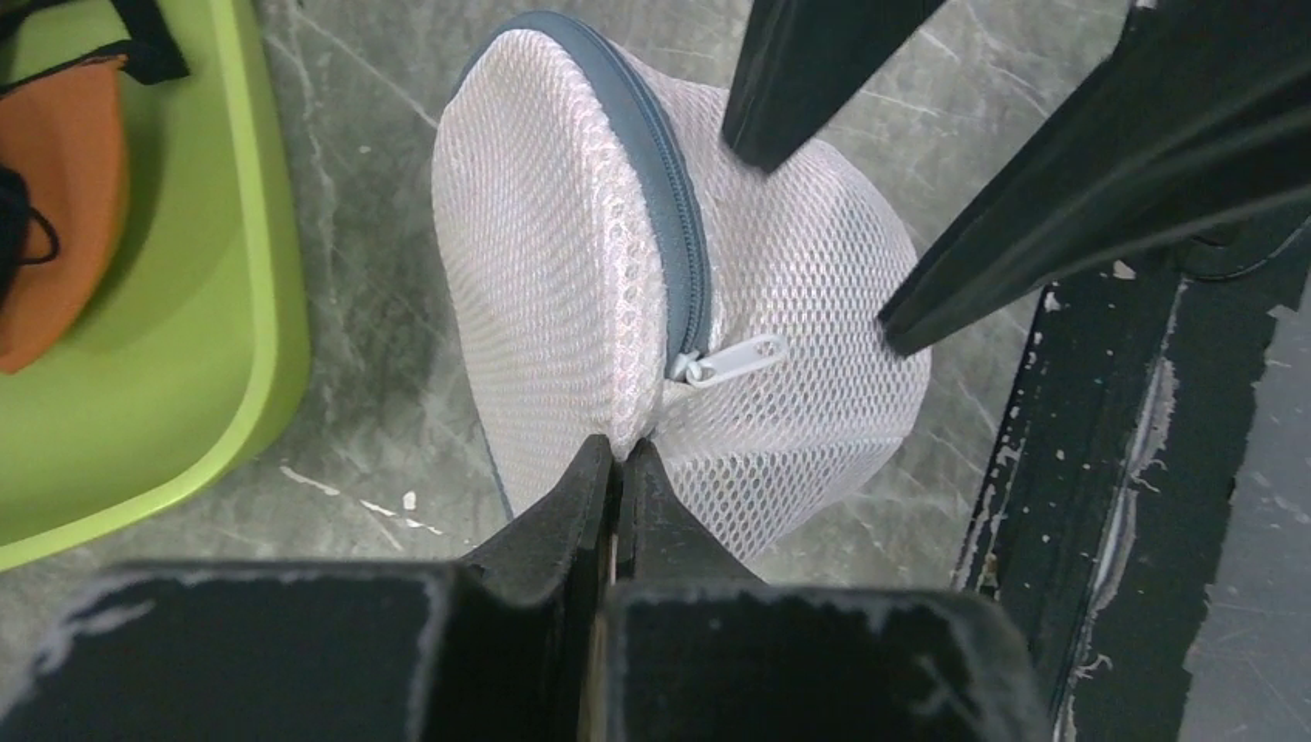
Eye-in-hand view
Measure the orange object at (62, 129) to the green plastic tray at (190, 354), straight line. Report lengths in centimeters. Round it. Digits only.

11

